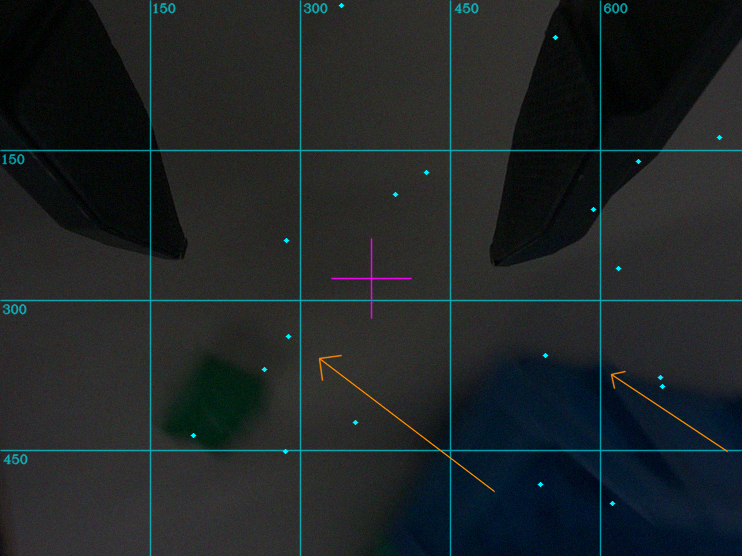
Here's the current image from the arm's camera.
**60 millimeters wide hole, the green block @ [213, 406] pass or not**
yep

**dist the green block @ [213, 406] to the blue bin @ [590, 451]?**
148 millimeters

